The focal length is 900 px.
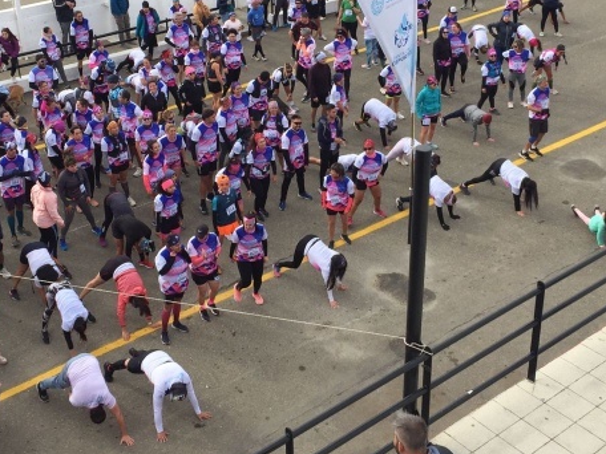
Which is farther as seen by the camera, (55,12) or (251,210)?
(55,12)

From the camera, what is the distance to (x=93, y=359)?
32.0 feet

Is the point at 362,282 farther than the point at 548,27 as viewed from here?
No

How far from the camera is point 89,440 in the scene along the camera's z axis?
9858 millimetres

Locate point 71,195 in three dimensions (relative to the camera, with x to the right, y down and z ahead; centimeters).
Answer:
(-336, -46, 1301)

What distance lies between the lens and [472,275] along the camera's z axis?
1254 centimetres

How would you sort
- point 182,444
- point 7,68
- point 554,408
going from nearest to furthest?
point 554,408
point 182,444
point 7,68

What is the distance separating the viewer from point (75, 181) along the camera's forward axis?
13.0 meters

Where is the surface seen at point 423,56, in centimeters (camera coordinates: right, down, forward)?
(274, -389, 2033)

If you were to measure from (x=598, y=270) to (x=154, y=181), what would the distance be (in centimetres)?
633

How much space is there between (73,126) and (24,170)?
131 cm

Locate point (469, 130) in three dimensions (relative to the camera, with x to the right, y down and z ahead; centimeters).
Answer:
(313, -181, 1687)

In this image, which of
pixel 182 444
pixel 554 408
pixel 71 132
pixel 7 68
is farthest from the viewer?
pixel 7 68

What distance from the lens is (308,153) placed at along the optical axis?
52.4ft

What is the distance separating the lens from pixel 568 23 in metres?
22.0

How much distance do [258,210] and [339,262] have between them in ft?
8.66

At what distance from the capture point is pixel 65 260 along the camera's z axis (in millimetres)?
13175

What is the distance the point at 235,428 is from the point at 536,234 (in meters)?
5.88

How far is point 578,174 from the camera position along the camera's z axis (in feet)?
49.6

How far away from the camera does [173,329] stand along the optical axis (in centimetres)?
1163

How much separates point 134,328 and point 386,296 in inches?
132

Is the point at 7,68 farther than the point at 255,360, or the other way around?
the point at 7,68

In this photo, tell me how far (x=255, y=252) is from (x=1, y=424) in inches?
143
